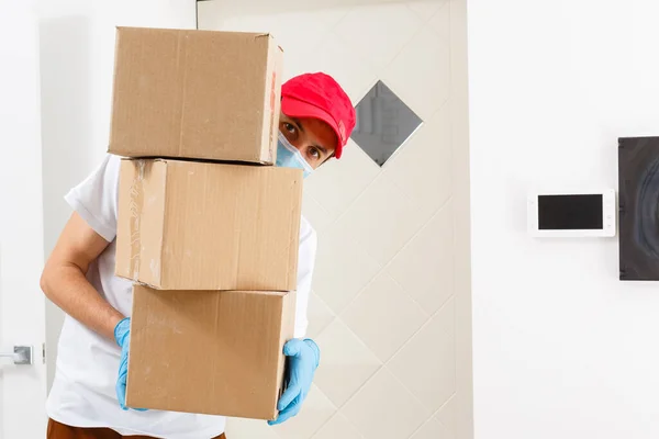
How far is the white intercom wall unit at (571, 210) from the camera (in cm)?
204.7
